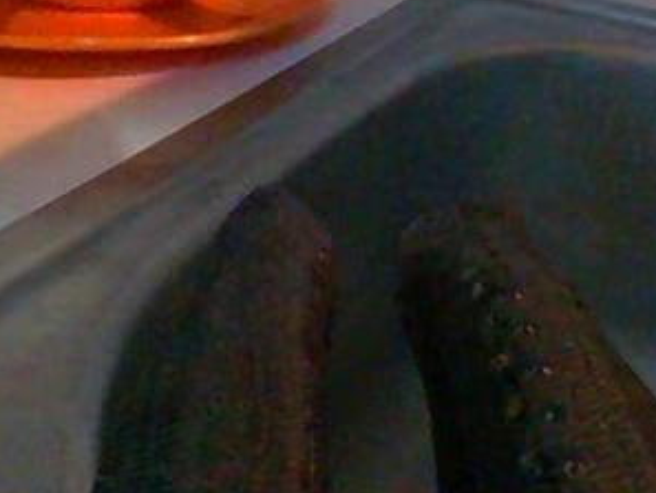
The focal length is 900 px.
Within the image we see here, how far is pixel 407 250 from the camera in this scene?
93mm

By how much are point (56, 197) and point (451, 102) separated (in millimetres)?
176

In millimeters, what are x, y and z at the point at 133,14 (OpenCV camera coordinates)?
(-77, -92, 343)

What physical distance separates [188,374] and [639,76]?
345 millimetres

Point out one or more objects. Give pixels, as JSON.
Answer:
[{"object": "orange plate", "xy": [82, 27]}]

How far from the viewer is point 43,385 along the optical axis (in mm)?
172

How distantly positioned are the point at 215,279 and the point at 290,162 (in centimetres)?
19.3

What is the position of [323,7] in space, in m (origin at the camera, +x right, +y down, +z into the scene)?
(-0.002, -0.104, 0.380)

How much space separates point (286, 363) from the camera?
0.228ft

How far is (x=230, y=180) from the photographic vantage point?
251 mm

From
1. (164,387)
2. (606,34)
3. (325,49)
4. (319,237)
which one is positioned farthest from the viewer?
(606,34)

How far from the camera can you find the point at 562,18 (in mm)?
391

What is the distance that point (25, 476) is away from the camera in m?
0.154

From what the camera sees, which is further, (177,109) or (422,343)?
(177,109)

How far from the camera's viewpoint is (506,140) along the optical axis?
0.370 metres

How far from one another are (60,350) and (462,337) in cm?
12.5

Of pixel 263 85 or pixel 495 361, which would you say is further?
pixel 263 85

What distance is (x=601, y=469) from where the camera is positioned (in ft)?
0.203
